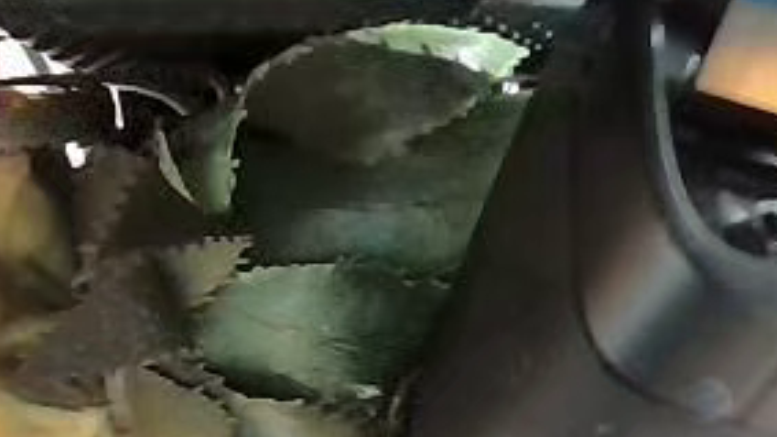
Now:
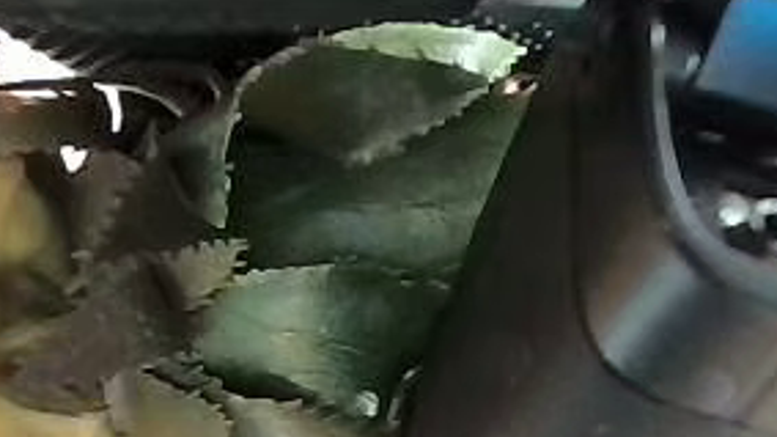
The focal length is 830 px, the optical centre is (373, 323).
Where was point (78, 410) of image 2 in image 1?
moved
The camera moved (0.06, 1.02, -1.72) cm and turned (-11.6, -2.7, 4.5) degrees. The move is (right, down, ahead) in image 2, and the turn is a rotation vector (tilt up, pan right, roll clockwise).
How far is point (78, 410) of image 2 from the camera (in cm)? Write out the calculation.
Match in image 1: it moved, so can't triangulate
Depth ~ 10.0 cm
